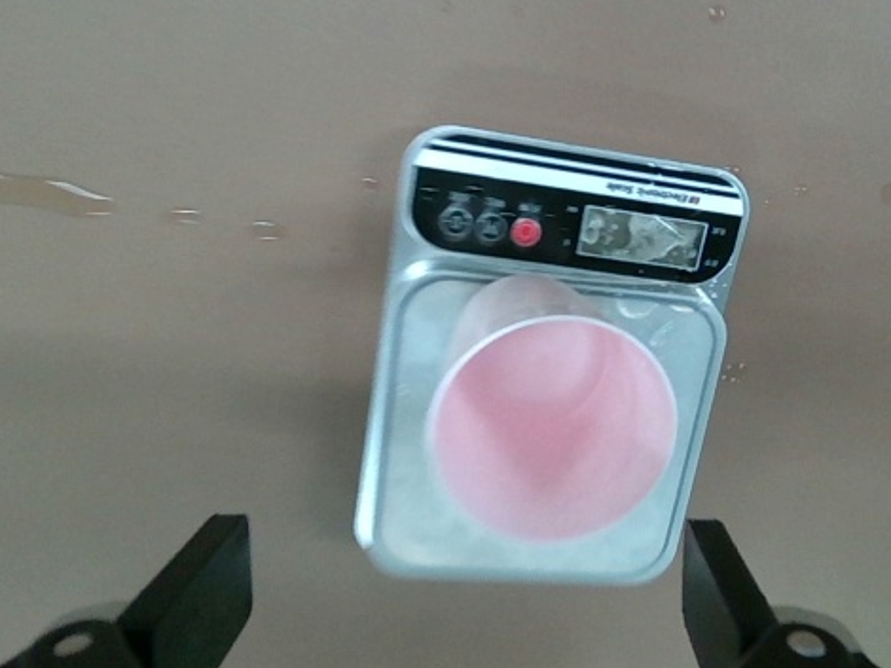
The scale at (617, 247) is positioned to the gripper's right.
The cup is positioned to the gripper's right.
Along the gripper's pointing direction, the scale lies ahead of the fingertips by 0.150 m.
The cup lies ahead of the gripper tips, along the gripper axis, by 0.152 m.
Viewed through the wrist-mounted camera, the scale is displaced vertically from the gripper's boresight by 0.053 m up.
